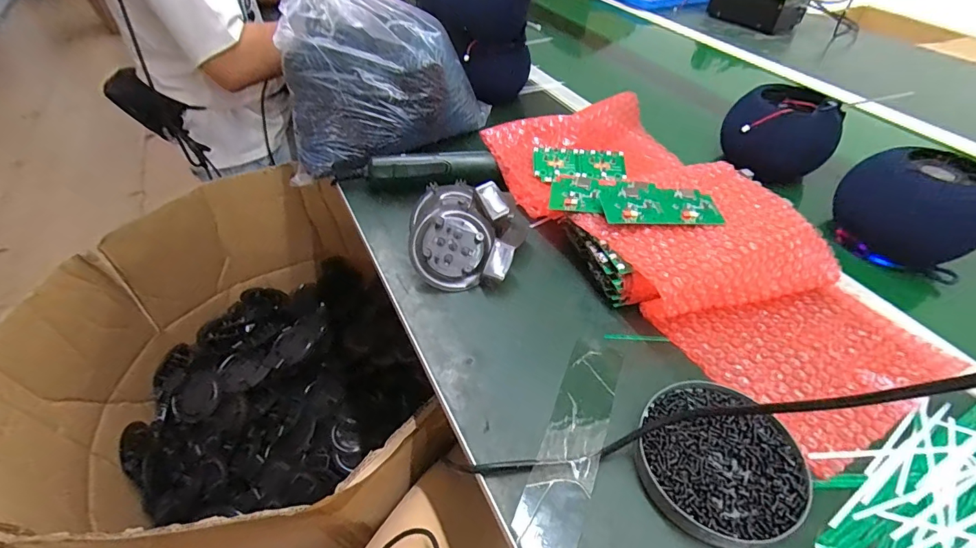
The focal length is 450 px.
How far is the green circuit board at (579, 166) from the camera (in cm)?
56.0
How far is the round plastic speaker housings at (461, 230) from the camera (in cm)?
47.3
